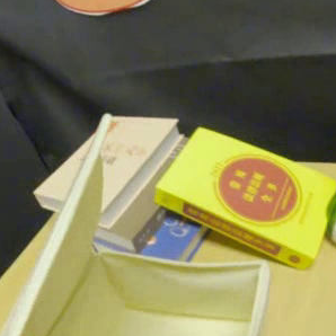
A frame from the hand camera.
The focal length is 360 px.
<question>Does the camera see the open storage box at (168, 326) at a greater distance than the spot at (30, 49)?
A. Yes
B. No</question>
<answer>B</answer>
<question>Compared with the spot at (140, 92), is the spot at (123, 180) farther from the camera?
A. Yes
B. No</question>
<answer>B</answer>
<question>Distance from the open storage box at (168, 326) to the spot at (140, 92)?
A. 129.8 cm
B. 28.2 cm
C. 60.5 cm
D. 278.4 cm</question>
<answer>C</answer>
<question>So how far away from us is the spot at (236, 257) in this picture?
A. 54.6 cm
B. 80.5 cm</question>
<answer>A</answer>
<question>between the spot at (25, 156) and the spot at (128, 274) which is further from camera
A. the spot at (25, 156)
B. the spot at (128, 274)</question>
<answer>A</answer>
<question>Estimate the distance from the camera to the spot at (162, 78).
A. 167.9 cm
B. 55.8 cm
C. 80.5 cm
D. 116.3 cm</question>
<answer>C</answer>
